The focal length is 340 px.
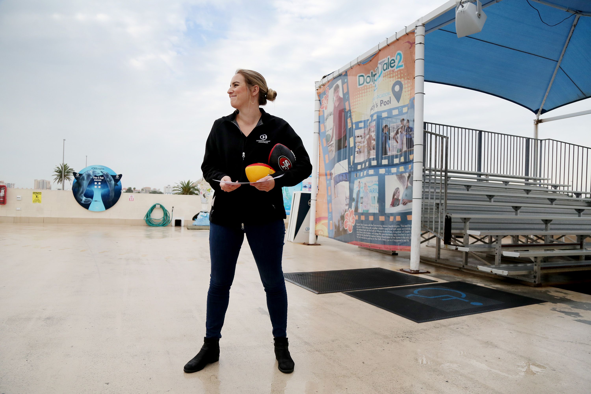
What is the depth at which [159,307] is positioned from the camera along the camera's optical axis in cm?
259

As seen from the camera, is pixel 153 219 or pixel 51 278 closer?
pixel 51 278

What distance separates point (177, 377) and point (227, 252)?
593mm

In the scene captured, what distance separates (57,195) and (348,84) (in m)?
9.87

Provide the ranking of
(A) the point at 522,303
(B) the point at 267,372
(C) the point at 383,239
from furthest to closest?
1. (C) the point at 383,239
2. (A) the point at 522,303
3. (B) the point at 267,372

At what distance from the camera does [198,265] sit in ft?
14.6

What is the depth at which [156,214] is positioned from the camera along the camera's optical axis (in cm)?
1154

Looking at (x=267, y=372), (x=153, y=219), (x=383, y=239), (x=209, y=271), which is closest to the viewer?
(x=267, y=372)

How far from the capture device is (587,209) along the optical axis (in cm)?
629

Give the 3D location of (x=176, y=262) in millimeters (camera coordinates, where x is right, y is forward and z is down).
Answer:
(-1571, 4531, 869)

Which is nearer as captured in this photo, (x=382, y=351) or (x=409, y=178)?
(x=382, y=351)

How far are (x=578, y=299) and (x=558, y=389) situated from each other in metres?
2.24

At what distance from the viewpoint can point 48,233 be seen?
7.54 m

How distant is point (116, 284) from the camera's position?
3.25 m

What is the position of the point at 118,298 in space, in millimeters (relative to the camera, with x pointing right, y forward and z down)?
(-1442, 2793, 824)

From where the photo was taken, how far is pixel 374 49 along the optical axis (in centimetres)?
512

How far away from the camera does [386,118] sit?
489cm

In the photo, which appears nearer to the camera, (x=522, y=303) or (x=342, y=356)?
(x=342, y=356)

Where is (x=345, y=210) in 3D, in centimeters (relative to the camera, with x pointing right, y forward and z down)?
(84, 574, 22)

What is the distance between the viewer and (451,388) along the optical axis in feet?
4.98

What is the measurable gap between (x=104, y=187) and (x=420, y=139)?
1030cm

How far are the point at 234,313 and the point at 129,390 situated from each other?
1.13 meters

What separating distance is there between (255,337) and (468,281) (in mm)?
2847
